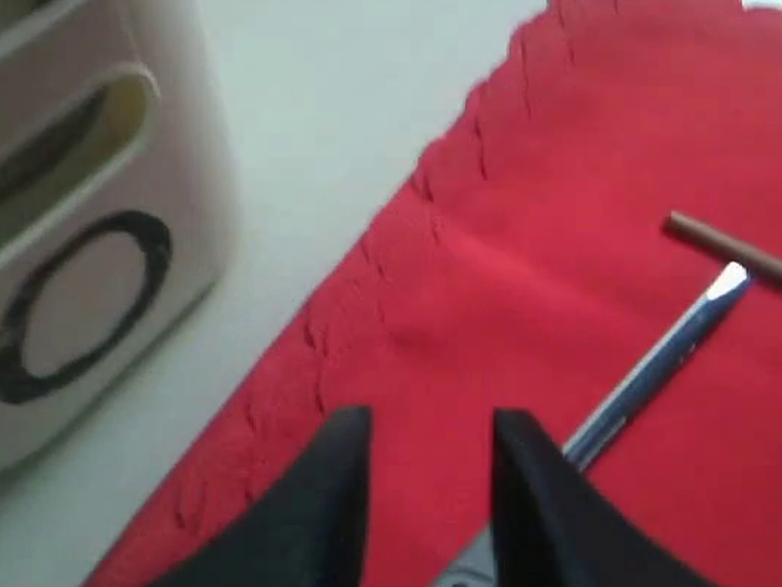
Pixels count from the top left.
Horizontal alignment with the cloth at (x=517, y=276) requires moving which way, left or right?
right

Depth estimate for the cloth at (x=517, y=276), please. [metres] Just the number.
0.269

